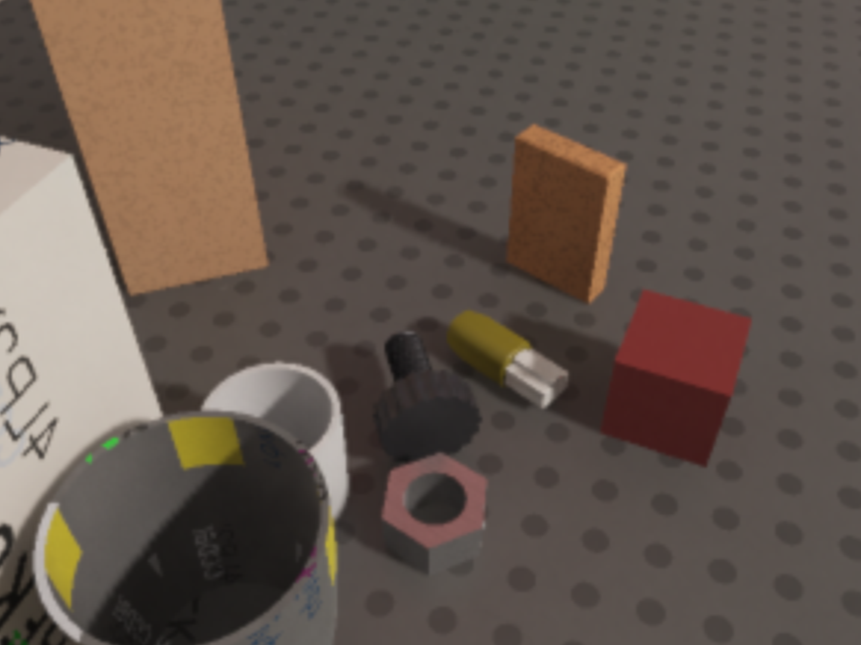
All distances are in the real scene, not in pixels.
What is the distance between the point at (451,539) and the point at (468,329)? approximately 7.3 cm
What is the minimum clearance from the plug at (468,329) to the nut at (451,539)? approximately 3.7 cm
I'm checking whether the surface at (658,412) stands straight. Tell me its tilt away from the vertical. approximately 0°
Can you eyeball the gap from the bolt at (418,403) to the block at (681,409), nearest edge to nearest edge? approximately 3.6 cm
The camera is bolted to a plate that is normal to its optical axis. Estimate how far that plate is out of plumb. approximately 45°
